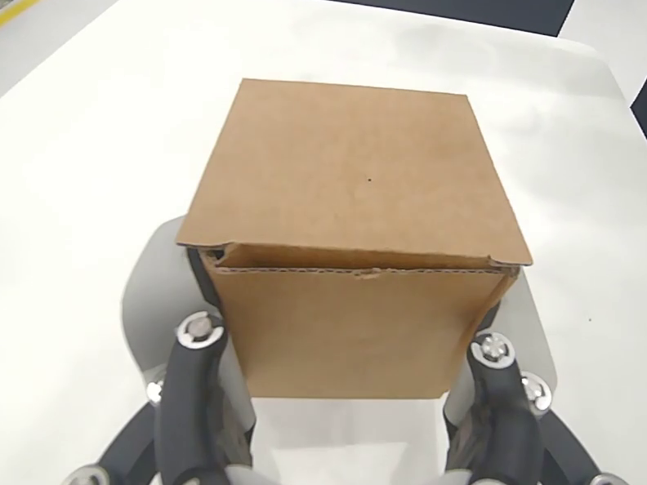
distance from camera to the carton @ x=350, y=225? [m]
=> 0.091 m
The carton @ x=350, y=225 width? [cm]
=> 8.0 cm
